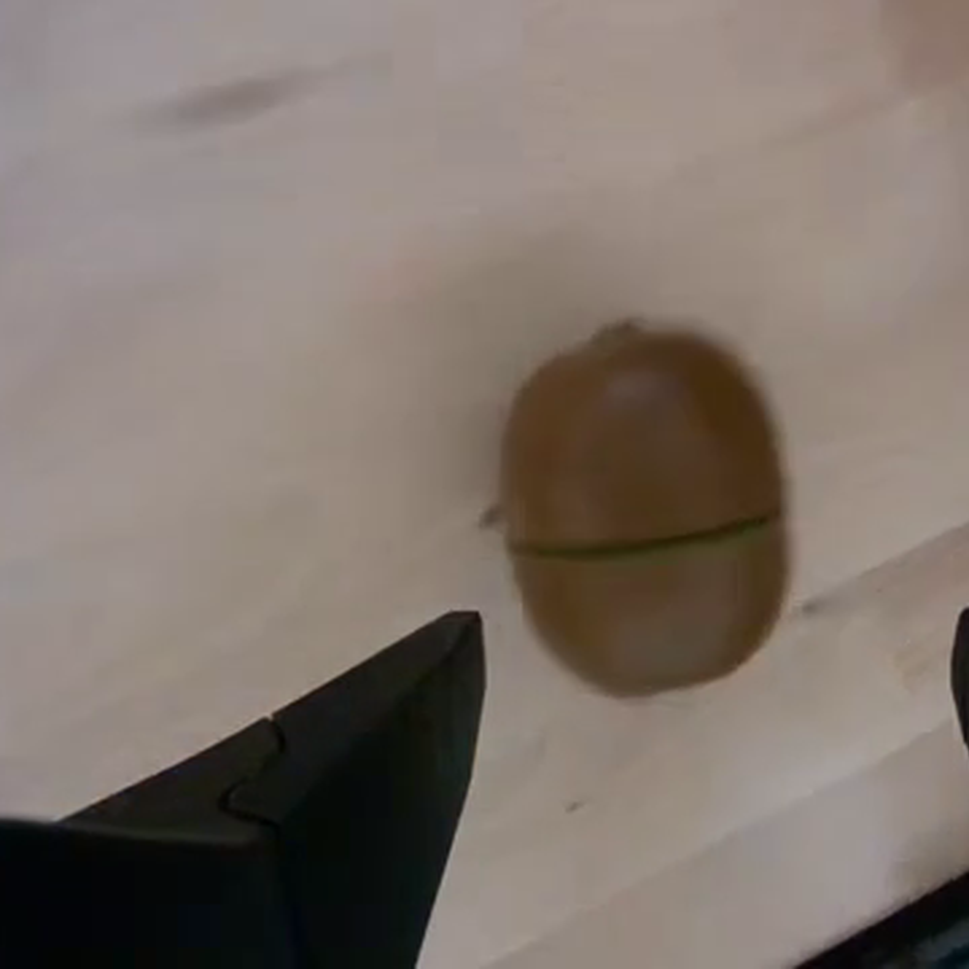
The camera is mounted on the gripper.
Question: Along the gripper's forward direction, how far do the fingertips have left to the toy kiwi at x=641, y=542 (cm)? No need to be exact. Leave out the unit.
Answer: 3

